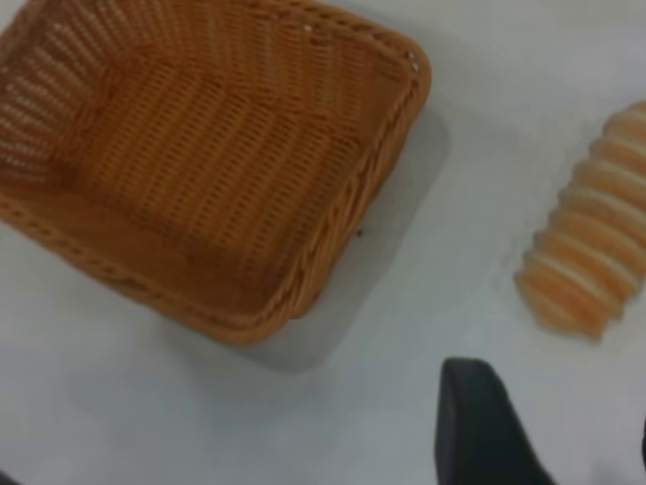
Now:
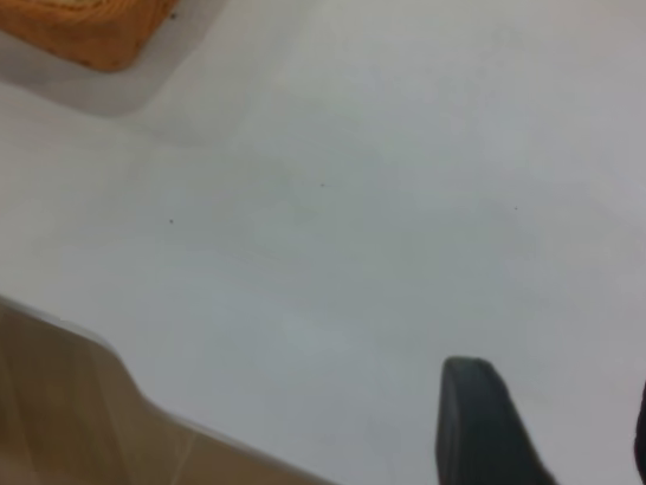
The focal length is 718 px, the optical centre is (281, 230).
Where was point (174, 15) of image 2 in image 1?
[361, 232]
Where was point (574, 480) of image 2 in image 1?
out of view
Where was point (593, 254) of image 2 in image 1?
out of view
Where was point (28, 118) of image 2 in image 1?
[217, 377]
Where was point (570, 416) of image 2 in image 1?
out of view
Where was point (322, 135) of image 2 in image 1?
[545, 395]
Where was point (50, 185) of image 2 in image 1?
[240, 461]
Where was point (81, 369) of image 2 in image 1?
hidden
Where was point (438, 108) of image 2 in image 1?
out of view
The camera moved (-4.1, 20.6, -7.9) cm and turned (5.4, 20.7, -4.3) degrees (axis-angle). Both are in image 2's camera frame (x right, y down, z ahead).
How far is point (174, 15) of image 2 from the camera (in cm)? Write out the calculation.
Match in image 1: (361, 232)
Lens distortion: small
Without the rotation = (361, 232) rotated by (-5.4, -20.7, 4.3) degrees = (94, 298)
Shift in y = 298 - 15 = 283 px
Pixels from centre = 298 - 230 = 68 px
Depth = (focal length × move down - pixels from centre × move ahead) / shift = (718 × 20.6 - 68 × (-7.9)) / 283 = (14790.8 - (-537.2)) / 283 = 15328 / 283 = 54.2 cm
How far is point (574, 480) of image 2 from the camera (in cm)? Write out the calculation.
Match in image 1: out of view, so can't triangulate
Depth ≈ 41.1 cm
